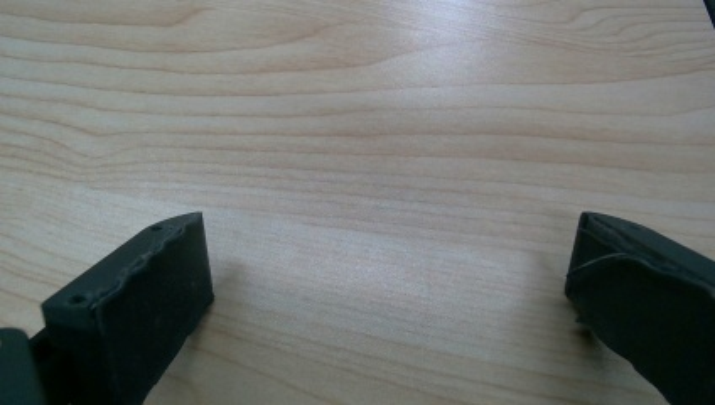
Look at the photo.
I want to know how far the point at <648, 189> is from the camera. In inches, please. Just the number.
4.5
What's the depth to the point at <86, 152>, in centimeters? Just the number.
12.5
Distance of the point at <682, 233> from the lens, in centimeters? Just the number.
10.9
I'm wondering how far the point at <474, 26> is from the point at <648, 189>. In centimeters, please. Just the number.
8.7
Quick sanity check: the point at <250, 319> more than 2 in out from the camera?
Yep
